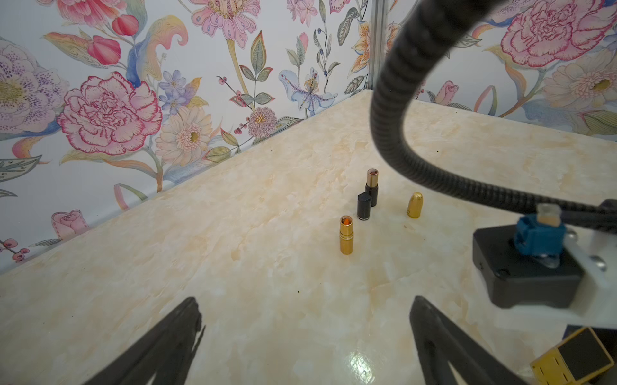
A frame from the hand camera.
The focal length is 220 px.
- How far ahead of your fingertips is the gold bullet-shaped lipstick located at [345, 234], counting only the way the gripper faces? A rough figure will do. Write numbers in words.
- seventeen centimetres
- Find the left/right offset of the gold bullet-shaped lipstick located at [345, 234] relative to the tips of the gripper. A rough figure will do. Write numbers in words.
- right: five centimetres
